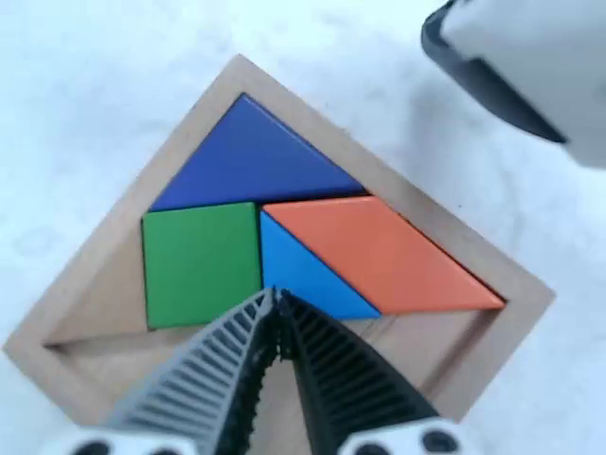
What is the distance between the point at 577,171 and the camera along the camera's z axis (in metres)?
0.129

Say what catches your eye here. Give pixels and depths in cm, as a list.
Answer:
- light blue triangle (303, 275): 12.4 cm
- green square (201, 266): 12.7 cm
- dark blue triangle (251, 153): 13.0 cm

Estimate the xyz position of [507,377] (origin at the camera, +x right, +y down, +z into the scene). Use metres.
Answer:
(0.059, 0.043, 0.124)

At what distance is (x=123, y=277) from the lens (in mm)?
135

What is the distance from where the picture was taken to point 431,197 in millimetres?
124

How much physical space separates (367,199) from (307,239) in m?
0.021

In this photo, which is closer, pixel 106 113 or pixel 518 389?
pixel 518 389

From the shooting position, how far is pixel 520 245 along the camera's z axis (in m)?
0.128

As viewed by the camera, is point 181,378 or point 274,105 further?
point 274,105

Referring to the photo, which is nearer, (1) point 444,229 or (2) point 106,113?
(1) point 444,229

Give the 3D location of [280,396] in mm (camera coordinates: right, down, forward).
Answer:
(-7, 51, 129)

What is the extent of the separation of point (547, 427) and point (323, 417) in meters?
0.079

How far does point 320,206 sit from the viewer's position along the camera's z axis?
0.125 meters

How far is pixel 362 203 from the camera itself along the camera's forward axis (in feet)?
0.408

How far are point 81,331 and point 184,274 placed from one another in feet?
0.129

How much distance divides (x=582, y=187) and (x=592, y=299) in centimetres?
3.3

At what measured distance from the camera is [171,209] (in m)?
0.131

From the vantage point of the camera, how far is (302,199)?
0.128 m
